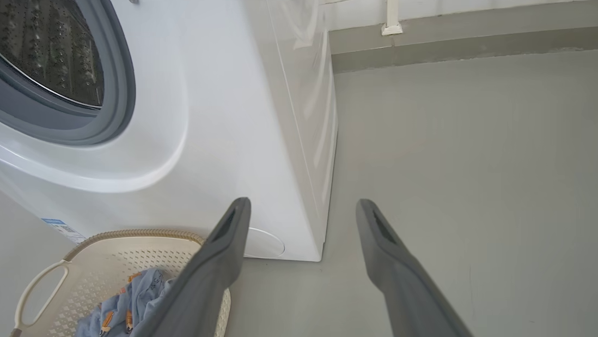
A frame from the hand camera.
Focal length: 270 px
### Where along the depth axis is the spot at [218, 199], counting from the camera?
roughly 357 mm

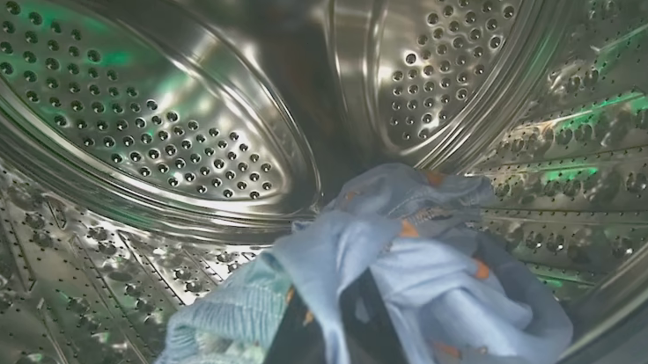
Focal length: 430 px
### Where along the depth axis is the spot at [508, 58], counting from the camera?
roughly 332 mm

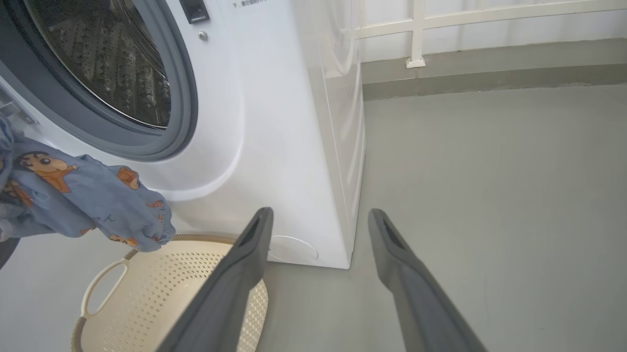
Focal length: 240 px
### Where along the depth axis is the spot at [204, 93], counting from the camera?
roughly 263 mm

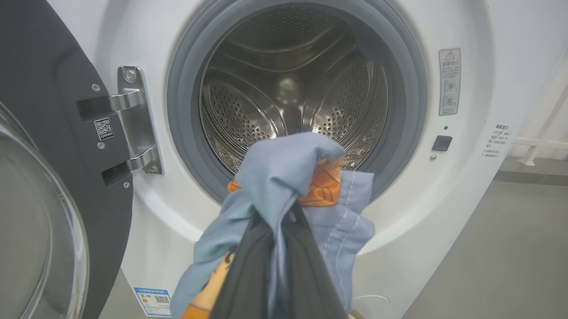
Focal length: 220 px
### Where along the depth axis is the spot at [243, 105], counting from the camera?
roughly 595 mm

